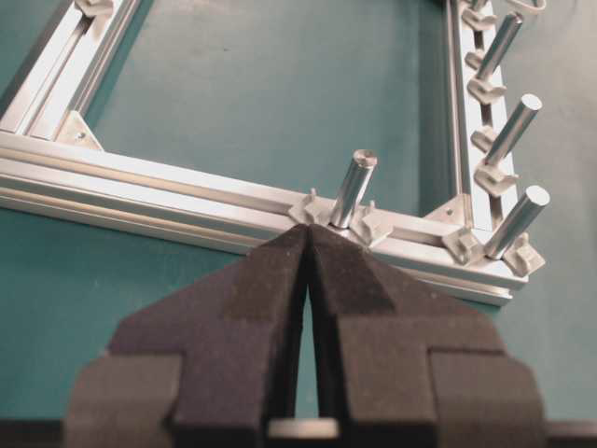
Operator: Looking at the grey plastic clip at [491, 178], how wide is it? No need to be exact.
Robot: Around 2 centimeters, I'd say.
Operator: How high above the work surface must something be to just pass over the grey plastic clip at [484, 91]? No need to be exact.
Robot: It reaches 3 centimeters.
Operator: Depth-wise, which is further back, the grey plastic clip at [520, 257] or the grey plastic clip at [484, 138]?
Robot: the grey plastic clip at [484, 138]
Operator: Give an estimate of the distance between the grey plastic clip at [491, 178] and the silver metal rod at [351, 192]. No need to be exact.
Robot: Just about 11 centimeters.
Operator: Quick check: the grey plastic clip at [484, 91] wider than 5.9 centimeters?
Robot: No.
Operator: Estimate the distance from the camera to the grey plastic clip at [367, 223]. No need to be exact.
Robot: It's roughly 33 centimeters from the lens.
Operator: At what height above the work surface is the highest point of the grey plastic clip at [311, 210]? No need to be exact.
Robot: Its top is 3 centimeters up.
